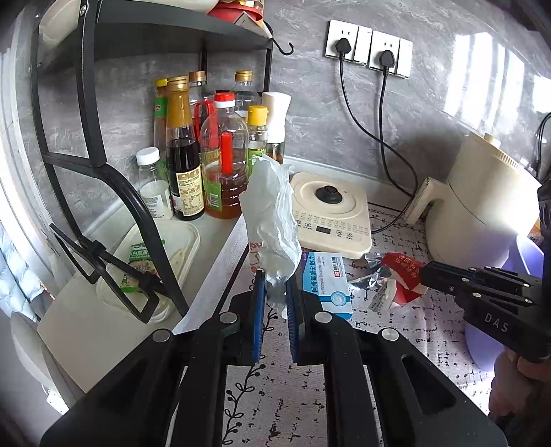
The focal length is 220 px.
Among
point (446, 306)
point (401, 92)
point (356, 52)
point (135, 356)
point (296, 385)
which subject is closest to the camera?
point (135, 356)

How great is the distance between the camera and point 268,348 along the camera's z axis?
226 millimetres

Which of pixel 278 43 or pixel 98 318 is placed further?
pixel 278 43

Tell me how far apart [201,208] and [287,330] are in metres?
0.258

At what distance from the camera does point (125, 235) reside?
0.319m

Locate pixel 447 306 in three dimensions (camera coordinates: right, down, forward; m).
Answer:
(0.300, 0.145, 0.271)

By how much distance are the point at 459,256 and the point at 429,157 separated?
0.241 metres

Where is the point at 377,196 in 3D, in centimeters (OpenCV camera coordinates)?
(24.6, -6.4, 48.2)

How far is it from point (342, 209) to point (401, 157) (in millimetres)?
168

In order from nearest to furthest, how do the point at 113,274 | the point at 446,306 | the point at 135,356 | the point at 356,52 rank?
the point at 135,356 < the point at 113,274 < the point at 446,306 < the point at 356,52

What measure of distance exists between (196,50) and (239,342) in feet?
1.635

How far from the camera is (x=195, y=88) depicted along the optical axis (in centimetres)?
34.5

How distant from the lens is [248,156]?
39.3 cm

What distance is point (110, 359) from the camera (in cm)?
17.1

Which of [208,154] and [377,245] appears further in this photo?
[377,245]

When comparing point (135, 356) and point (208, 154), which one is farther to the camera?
point (208, 154)

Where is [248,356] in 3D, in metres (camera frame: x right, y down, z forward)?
(-0.009, 0.046, 0.066)

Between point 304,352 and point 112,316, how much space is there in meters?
0.286

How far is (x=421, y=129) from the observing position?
0.370m

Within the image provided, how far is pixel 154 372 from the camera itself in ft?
0.152

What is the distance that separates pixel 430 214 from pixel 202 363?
50.3cm

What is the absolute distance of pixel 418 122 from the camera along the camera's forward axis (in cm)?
36.2

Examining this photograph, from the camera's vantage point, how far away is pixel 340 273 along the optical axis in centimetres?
29.2
